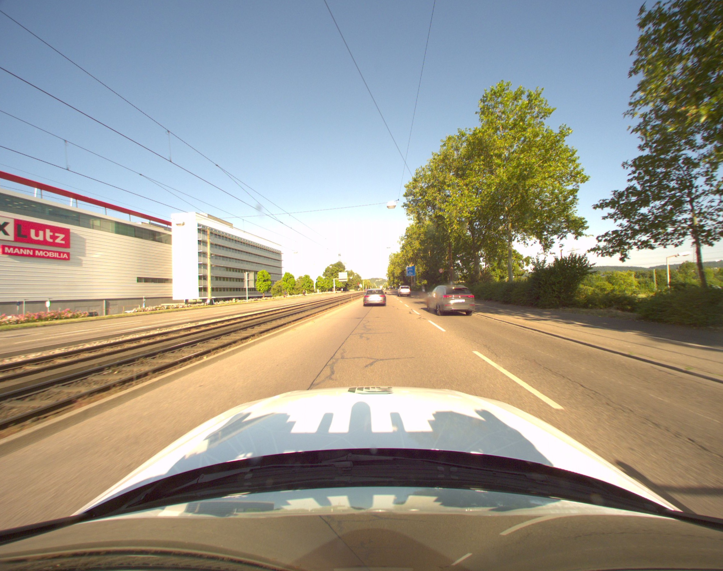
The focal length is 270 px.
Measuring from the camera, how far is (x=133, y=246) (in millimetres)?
76745

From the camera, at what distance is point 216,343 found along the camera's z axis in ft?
30.5

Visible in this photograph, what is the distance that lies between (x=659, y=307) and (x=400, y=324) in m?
8.94

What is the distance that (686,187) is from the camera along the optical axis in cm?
924

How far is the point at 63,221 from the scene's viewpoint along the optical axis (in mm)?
61284

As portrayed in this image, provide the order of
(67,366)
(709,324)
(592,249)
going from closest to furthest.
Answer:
(67,366)
(709,324)
(592,249)

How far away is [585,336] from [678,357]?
7.68 ft

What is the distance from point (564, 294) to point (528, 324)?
6.81 metres

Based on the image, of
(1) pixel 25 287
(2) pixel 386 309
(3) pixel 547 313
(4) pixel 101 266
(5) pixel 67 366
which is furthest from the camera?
(4) pixel 101 266

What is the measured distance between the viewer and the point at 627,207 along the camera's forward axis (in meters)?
10.1

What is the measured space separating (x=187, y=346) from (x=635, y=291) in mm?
20786

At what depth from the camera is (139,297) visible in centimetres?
7792

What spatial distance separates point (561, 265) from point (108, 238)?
95.9 metres

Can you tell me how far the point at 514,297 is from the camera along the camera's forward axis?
1932 centimetres

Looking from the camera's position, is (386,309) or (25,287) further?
(25,287)

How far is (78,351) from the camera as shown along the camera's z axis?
8.48m

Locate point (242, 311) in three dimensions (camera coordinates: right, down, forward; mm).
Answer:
(-11107, 2431, 24194)

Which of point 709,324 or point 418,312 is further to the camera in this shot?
point 418,312

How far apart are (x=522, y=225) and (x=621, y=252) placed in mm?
11399

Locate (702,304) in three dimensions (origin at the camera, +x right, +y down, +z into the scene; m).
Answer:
(10.44, 0.64, 8.40)

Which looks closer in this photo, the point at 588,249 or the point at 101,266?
the point at 588,249

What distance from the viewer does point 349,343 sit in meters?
7.21

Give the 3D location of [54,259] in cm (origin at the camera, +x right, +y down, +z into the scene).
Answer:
(-6791, -515, 5894)
